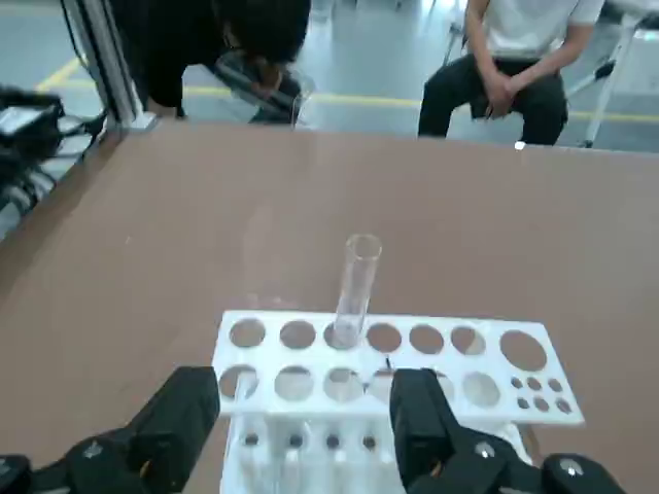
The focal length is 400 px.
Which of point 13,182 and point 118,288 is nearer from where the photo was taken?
point 118,288

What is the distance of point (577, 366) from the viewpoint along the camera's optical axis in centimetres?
36.6

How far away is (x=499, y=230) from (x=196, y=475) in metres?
0.425

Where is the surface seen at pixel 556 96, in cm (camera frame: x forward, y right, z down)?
(142.6, 80.8, -56.1)

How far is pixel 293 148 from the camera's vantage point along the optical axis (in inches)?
24.28

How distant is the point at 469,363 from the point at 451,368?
0.041 feet

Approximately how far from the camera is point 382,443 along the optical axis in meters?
0.296

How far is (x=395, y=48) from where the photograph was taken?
135.09 inches

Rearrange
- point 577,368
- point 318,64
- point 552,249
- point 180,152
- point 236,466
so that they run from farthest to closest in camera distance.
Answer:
point 318,64
point 180,152
point 552,249
point 577,368
point 236,466

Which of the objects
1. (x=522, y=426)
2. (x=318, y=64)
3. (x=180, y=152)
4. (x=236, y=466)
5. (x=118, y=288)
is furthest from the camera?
(x=318, y=64)

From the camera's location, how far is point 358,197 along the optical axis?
53.8 centimetres

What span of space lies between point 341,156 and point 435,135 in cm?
114.4

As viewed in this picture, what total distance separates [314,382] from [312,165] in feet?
1.336

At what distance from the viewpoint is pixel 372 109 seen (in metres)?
2.552

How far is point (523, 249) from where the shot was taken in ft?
1.578

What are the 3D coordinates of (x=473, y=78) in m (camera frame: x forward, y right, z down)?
(1.515, 0.538, -0.661)

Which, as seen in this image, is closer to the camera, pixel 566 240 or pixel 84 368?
pixel 84 368

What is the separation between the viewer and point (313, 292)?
0.412 m

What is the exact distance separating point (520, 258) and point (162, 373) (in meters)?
0.401

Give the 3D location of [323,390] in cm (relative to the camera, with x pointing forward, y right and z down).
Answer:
(23.1, -0.5, 8.1)

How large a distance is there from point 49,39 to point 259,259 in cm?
368.0

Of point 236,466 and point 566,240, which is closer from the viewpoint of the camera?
point 236,466

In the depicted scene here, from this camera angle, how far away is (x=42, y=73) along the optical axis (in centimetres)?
256.8
